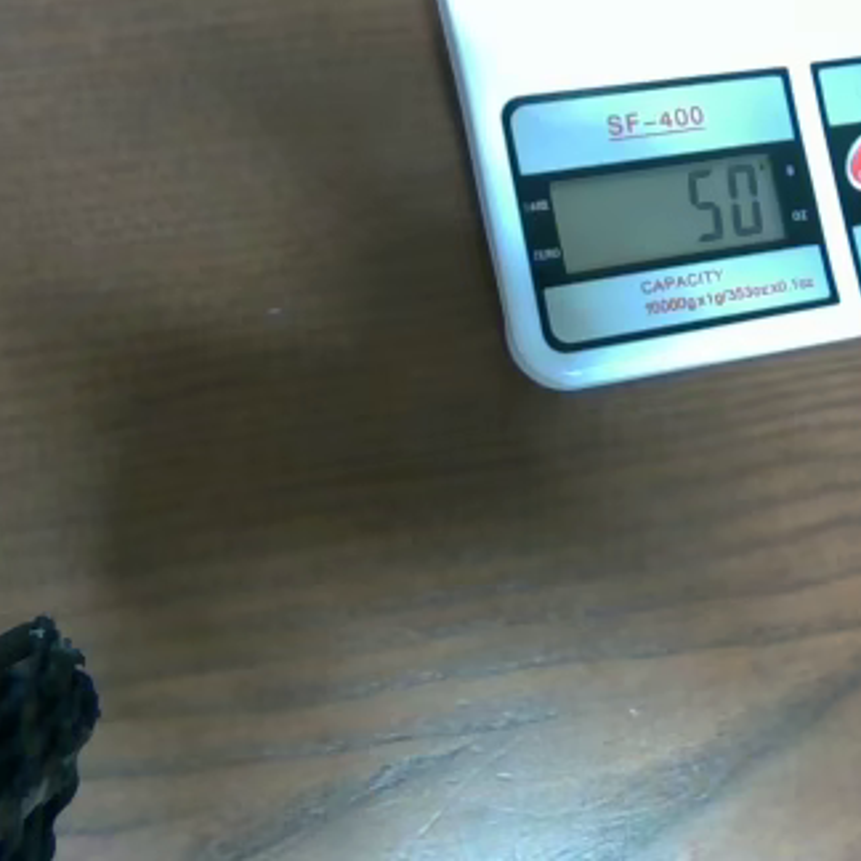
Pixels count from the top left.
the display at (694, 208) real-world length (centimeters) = 5.1
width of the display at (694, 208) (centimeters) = 2.0
